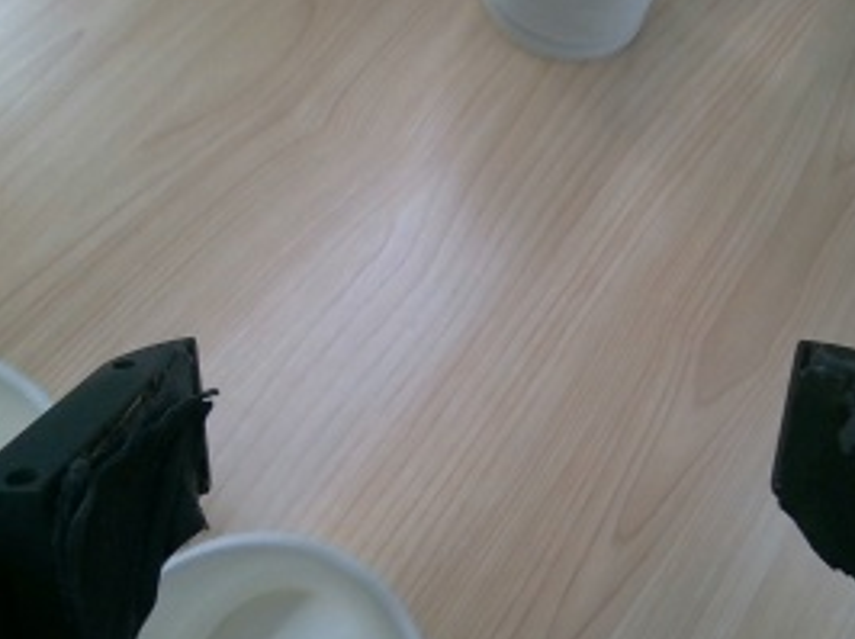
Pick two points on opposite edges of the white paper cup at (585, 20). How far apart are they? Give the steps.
Actual size ≈ 5.9 cm
Edge pixels: (496, 20), (641, 20)
Apparent size = 641 - 496 = 145 px
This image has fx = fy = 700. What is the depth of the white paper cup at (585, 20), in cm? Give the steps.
Distance from the camera = focal length · actual size / apparent size = 700 · 5.9 / 145 = 28.5 cm
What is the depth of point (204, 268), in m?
0.25
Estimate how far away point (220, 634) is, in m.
0.21
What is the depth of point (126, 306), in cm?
24.4
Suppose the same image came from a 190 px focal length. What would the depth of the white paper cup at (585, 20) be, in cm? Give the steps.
Distance from the camera = focal length · actual size / apparent size = 190 · 5.9 / 145 = 7.7 cm
